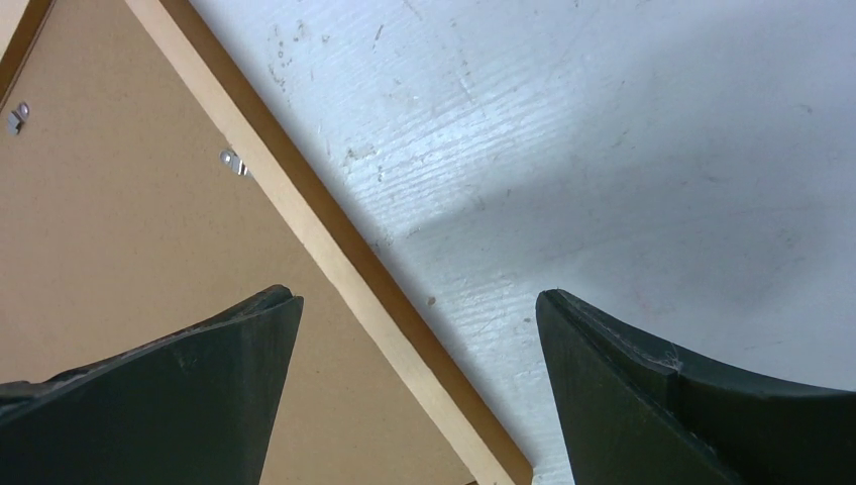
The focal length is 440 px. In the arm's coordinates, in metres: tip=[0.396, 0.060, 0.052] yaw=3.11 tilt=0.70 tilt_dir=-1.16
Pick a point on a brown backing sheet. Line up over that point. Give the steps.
Brown backing sheet: at (146, 237)
Spot straight below the gripper: (452, 260)
Gap right in the image: about -0.176 m
Gap up in the image: about -0.004 m
Image right, in the arm's axes = (cos(yaw), sin(yaw)) = (cos(3.11), sin(3.11)) = (-1.000, 0.032)
Image up, in the arm's axes = (-sin(yaw), cos(yaw)) = (-0.032, -1.000)
Move = gap right * image right + gap up * image up = -0.176 * (-1.000, 0.032) + (-0.004) * (-0.032, -1.000) = (0.176, -0.002) m
Target = tip + move = (0.396, 0.060) + (0.176, -0.002) = (0.572, 0.058) m
Distance to move = sqrt(0.176^2 + (-0.002)^2) = 0.176 m
Lined up already (within 0.02 m)? 0.176 >= 0.02, so no
